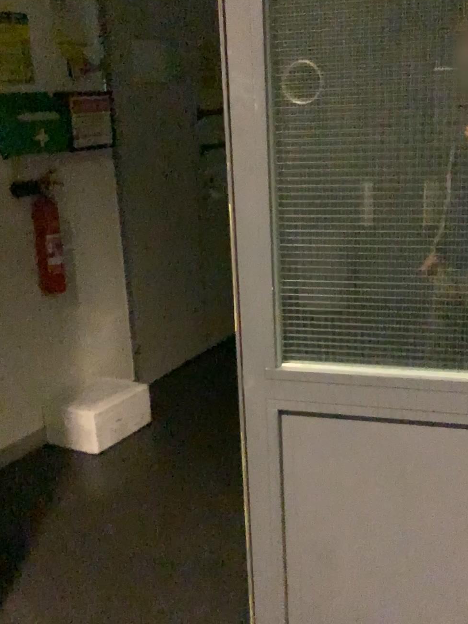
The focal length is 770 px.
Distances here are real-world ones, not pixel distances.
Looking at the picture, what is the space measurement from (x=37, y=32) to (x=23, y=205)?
734mm

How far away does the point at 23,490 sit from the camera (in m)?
3.14

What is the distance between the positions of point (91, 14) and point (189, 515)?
2.29 metres

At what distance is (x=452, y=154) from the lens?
47.7 inches

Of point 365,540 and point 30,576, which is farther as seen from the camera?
point 30,576

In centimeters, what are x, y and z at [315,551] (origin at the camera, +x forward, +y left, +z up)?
(147, -16, -46)

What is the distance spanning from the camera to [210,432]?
11.8 feet

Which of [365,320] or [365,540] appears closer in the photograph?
[365,320]

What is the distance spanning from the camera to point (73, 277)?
368cm

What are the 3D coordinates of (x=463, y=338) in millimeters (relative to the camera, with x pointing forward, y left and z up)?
(1293, -389, -45)

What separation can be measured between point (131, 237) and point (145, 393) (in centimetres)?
81

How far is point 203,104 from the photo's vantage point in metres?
4.51

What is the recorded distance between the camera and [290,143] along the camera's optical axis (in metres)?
1.29

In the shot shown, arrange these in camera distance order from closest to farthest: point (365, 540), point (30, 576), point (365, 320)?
point (365, 320) → point (365, 540) → point (30, 576)

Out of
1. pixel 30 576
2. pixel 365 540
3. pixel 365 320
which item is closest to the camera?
pixel 365 320

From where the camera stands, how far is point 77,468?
3.32 m

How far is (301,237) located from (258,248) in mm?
78

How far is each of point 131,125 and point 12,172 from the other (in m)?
0.90

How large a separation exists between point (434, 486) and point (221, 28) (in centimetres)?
86

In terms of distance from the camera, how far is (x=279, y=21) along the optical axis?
1233 mm

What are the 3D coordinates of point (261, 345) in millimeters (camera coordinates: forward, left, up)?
(1388, -50, -61)

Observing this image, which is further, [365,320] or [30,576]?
[30,576]

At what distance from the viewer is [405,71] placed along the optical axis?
1.20m
